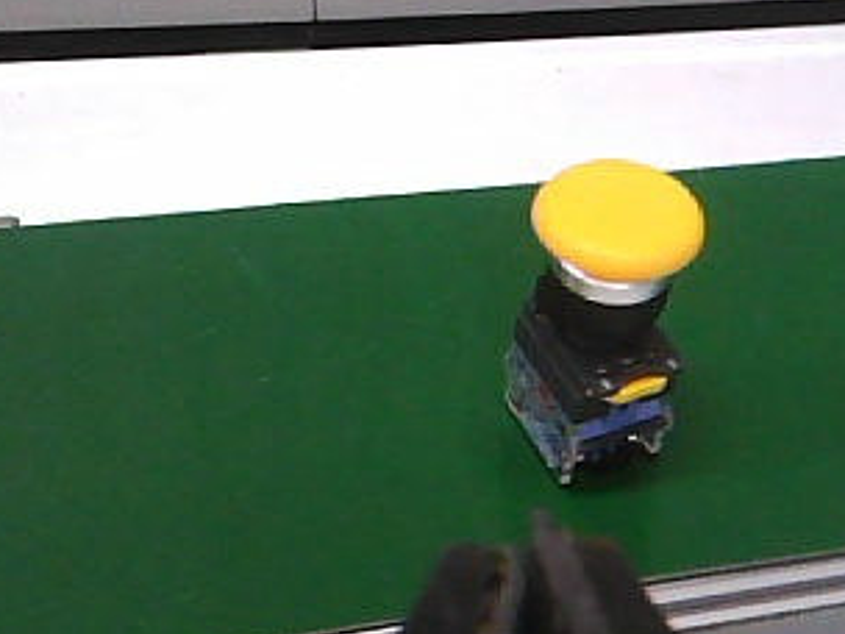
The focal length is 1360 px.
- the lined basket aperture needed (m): no lined basket in this image
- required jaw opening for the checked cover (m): not visible
